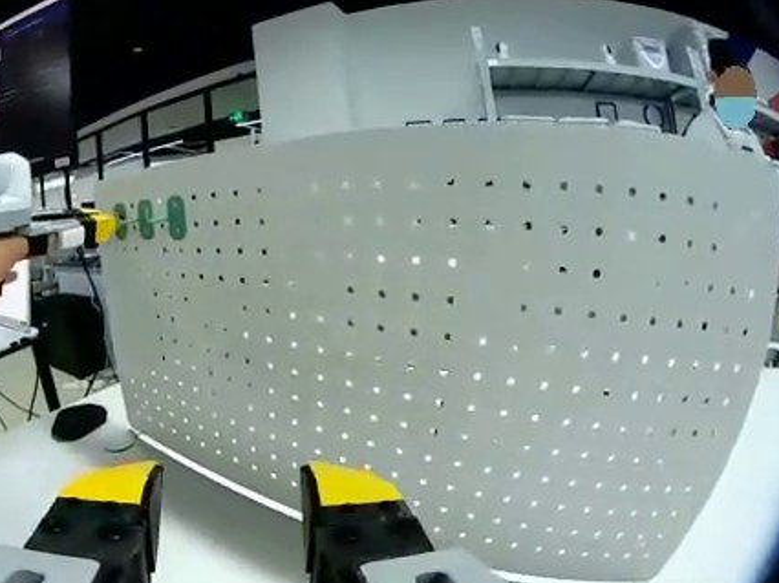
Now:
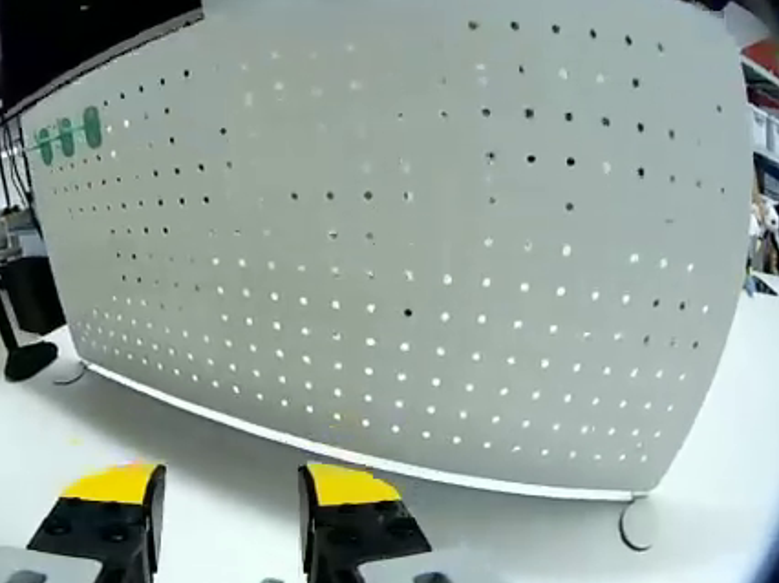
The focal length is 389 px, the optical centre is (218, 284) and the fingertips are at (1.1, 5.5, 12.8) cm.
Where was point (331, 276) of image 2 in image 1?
[374, 363]
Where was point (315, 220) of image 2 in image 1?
[365, 313]
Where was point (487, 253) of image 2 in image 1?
[514, 355]
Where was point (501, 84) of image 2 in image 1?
[541, 204]
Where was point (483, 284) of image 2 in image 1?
[508, 381]
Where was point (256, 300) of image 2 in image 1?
[303, 379]
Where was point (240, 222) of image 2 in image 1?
[296, 308]
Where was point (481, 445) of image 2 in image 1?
[492, 520]
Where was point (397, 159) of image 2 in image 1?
[445, 266]
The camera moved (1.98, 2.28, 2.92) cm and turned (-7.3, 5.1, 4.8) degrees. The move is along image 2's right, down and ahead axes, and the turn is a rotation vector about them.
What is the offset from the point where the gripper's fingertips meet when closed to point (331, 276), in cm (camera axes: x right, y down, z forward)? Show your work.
Same point in image 1: (374, 363)
Lens distortion: too large to triangulate
Depth ~ 25.9 cm
Right of the camera ~ 7.8 cm
Down from the camera ~ -0.5 cm
Offset = (right, down, depth) - fingertips = (7.8, -0.5, 25.9) - (1.1, 5.5, 12.8) = (6.7, -6.0, 13.1) cm
Between the fingers? no
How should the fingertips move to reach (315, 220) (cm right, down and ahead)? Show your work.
Same point in image 1: (365, 313)
Lens distortion: too large to triangulate
Depth ~ 25.1 cm
Right of the camera ~ 6.4 cm
Down from the camera ~ -4.3 cm
Offset = (right, down, depth) - fingertips = (6.4, -4.3, 25.1) - (1.1, 5.5, 12.8) = (5.3, -9.8, 12.3) cm
Between the fingers? no
